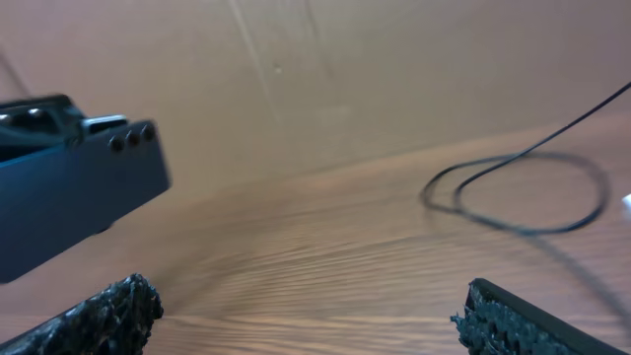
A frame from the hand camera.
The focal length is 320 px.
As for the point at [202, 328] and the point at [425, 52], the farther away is the point at [425, 52].
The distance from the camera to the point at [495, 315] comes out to 80mm.
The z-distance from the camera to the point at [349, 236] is 439mm.
